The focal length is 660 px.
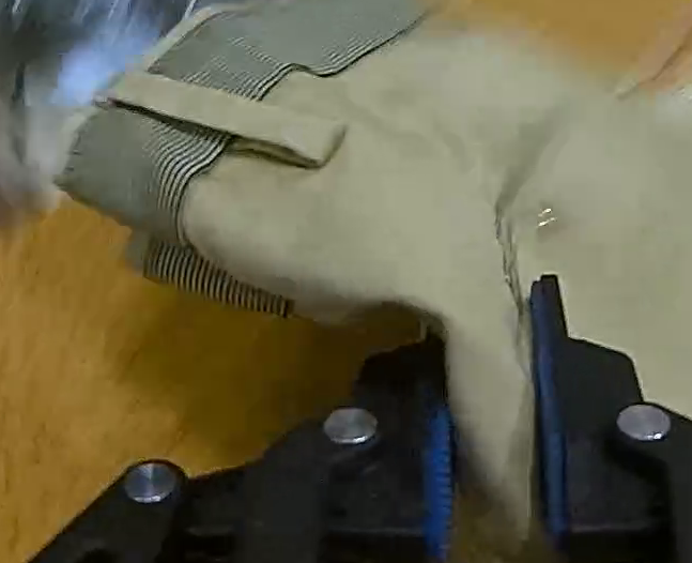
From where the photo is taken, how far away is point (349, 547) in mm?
73

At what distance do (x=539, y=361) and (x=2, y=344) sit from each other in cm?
15.9

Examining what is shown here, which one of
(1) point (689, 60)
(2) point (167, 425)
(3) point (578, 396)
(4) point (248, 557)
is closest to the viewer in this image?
(4) point (248, 557)

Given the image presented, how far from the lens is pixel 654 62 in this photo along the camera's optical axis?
0.271 m

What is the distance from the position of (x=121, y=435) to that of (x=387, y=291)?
0.353 feet

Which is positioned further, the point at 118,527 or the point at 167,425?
the point at 167,425

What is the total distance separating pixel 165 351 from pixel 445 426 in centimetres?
11.5

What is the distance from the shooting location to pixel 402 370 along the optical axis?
0.098m

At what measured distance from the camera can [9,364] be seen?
0.583 feet

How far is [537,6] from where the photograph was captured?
0.285 meters

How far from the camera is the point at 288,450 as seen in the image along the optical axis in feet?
0.270

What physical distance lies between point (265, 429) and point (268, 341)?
26mm

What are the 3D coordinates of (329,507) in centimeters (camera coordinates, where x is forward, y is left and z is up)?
(7.5, 0.3, -2.7)

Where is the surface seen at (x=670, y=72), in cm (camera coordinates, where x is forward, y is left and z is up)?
(26.9, -15.1, 9.6)

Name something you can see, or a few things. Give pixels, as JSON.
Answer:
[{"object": "ribbed waistband", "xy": [246, 80]}]

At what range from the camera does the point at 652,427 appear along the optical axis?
75mm

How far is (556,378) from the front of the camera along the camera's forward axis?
0.297 ft

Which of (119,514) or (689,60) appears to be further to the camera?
(689,60)
